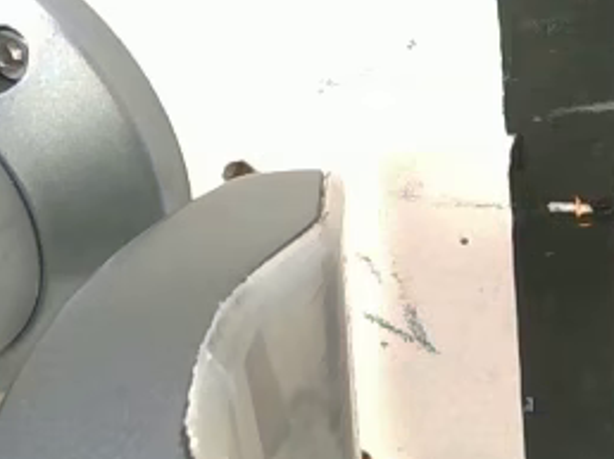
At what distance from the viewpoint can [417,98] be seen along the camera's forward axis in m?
0.165

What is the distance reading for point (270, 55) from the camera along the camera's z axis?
0.559 ft

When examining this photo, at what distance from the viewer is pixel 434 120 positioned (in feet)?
0.542

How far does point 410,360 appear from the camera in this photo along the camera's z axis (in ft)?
0.629

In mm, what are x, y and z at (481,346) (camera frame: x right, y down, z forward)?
(35, 23, 184)

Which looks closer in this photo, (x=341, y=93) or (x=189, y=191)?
(x=341, y=93)

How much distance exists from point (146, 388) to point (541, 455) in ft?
0.427

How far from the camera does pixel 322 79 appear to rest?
169 mm

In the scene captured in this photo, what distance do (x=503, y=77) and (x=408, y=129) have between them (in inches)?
0.78

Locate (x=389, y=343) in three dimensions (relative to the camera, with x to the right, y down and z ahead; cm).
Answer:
(1.7, 2.4, 19.2)

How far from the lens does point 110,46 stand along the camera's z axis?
6.97 inches

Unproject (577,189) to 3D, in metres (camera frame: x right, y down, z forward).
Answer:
(0.047, -0.007, 0.162)

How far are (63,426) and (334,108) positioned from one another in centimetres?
10.2

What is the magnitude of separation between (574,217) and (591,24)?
0.035 m

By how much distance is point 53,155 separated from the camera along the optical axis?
0.575ft

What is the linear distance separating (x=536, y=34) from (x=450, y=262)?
0.047 meters

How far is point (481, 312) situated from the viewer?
0.593ft

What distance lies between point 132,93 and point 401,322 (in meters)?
0.069

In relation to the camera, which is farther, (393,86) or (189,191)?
(189,191)

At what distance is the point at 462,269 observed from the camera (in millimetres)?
177
